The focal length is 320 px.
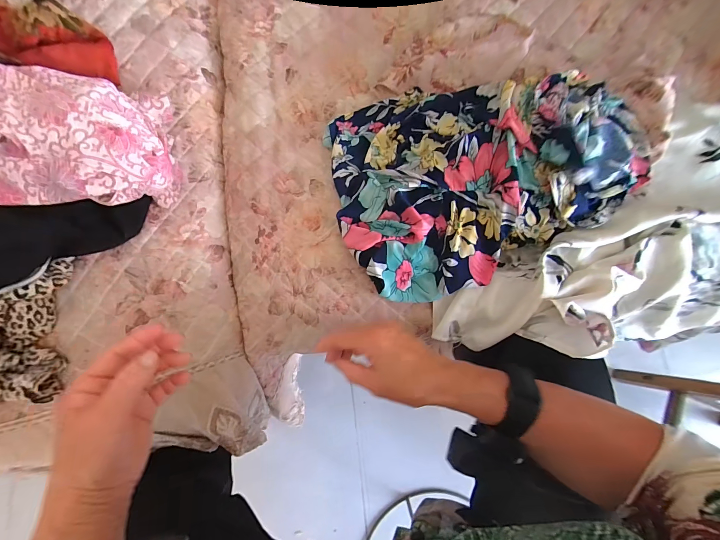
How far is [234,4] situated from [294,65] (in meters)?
0.134

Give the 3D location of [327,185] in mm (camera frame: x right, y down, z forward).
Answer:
(-42, -110, 415)

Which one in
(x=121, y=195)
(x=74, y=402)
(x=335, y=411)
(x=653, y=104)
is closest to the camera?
(x=74, y=402)

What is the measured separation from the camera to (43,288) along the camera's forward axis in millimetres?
342

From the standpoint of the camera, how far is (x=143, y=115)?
373 mm

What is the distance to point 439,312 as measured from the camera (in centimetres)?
40.1

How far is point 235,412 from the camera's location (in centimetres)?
41.0

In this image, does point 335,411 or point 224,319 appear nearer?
point 224,319

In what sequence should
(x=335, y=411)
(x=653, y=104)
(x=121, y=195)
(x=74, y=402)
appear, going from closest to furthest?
1. (x=74, y=402)
2. (x=121, y=195)
3. (x=653, y=104)
4. (x=335, y=411)

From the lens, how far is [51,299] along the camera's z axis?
36.0 cm

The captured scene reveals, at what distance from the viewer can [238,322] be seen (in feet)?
1.395

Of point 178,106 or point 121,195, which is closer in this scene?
point 121,195

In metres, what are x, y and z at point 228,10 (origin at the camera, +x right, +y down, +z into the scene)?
(-0.192, -0.380, 0.465)

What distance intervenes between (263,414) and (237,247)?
0.868 feet

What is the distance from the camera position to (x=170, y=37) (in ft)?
1.478

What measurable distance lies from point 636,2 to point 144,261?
0.805 metres

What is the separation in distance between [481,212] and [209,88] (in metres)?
0.416

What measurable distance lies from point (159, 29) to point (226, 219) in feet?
0.951

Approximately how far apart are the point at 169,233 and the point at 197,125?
160 millimetres

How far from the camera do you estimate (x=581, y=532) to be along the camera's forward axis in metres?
0.219

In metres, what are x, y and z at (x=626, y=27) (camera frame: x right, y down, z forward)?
(0.402, -0.367, 0.480)

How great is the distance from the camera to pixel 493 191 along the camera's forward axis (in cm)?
36.9

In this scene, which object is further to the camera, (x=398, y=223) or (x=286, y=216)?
(x=286, y=216)
